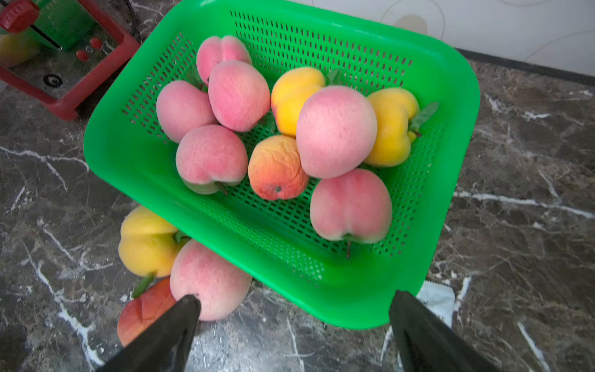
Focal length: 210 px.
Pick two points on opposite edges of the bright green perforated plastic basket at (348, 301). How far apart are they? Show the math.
True size: about 26.6 cm
Edge pixels: (221, 255), (372, 22)
Size in the image = sqrt((372 - 221)^2 + (255 - 22)^2) = 278 px
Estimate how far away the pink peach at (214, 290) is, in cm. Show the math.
True size: about 7.4 cm
Edge pixels: (173, 264), (238, 306)
Size in the image = sqrt((238 - 173)^2 + (306 - 264)^2) = 77 px
Depth = focal length * true size / size in the image = 210 * 7.4 / 77 = 20.2 cm
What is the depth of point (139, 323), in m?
0.20
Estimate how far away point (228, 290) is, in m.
0.20
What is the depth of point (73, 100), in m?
0.35
